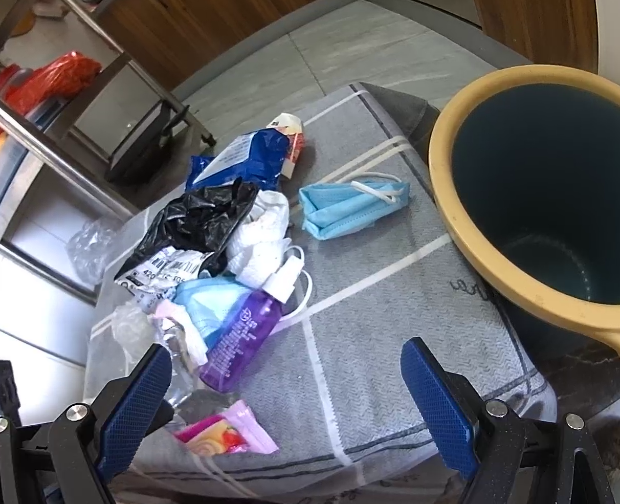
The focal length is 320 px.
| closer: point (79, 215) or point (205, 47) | point (79, 215) |
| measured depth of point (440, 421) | 8 cm |
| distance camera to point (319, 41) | 111 cm |
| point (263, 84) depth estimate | 110 cm |
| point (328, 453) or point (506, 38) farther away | point (506, 38) |
